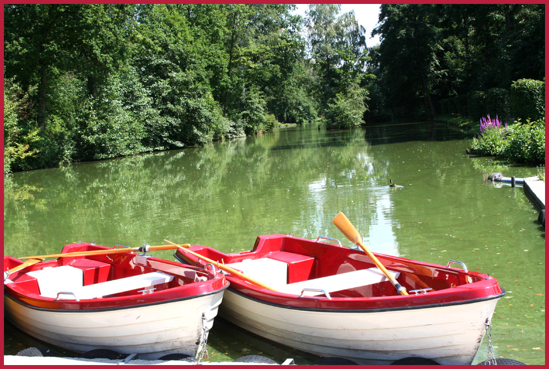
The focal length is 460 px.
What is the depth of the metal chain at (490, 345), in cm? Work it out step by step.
Edge pixels: (490, 319), (489, 365)
True span ≈ 37.4 cm
Span in the image = √((490 − 489)² + (365 − 319)²) = 46 px
Depth = focal length × true span / span in the image = 460 × 37.4 / 46 = 374.0 cm
